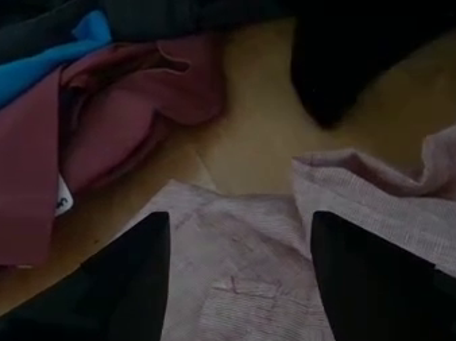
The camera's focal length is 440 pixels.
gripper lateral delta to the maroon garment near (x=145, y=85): 0.043 metres left
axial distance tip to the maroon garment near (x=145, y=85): 0.172 metres
